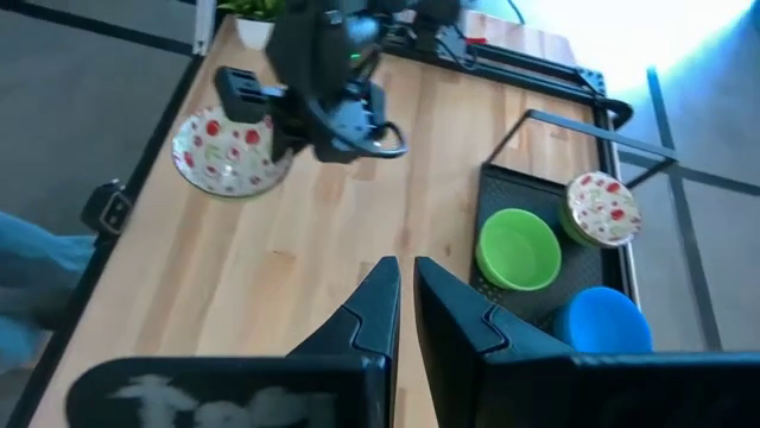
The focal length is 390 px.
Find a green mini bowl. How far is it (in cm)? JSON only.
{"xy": [518, 255], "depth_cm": 58.7}
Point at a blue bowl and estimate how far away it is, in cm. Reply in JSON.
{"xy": [600, 322], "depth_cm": 55.4}
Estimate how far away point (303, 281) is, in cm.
52.4
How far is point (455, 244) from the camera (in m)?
0.588
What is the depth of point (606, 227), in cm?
60.8
